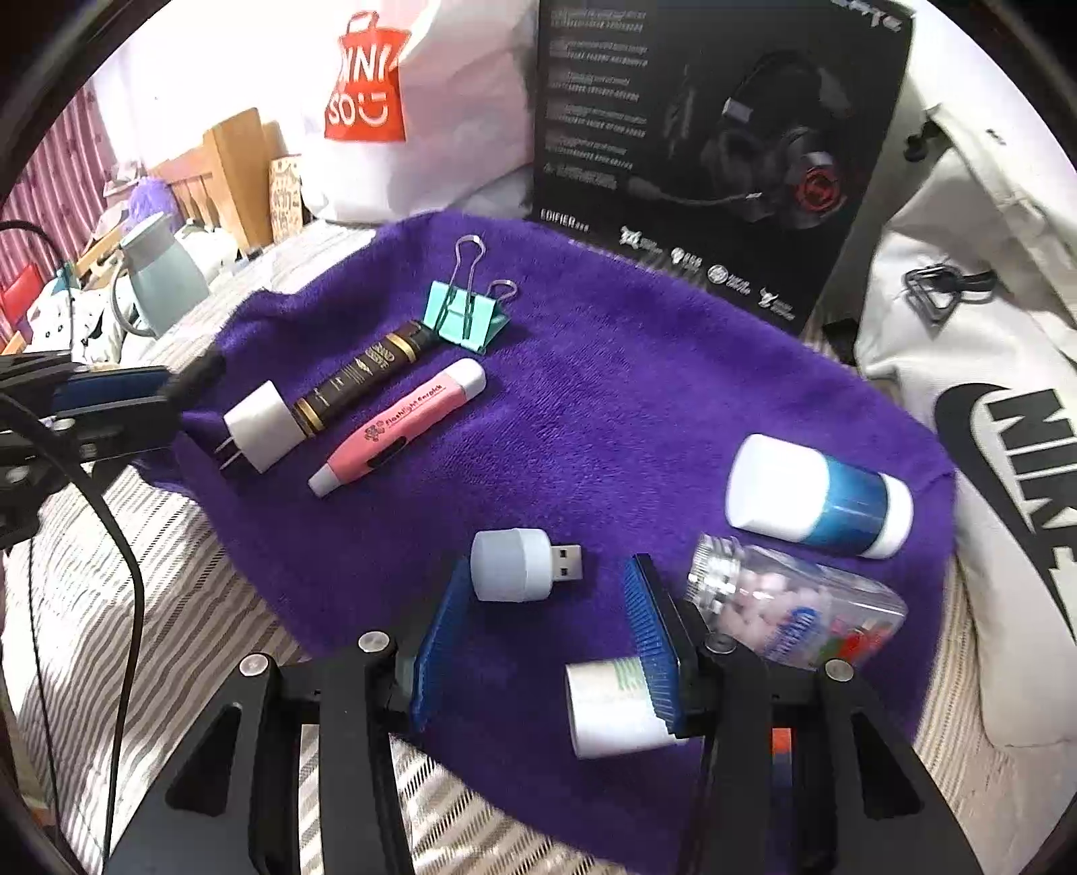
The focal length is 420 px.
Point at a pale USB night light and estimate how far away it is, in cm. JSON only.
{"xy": [522, 561], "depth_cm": 12.2}
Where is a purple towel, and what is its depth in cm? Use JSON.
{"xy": [605, 376], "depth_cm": 19.0}
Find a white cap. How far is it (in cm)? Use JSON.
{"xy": [609, 706], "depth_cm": 9.2}
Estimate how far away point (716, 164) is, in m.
0.17
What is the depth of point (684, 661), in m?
0.07
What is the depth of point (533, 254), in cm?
20.7
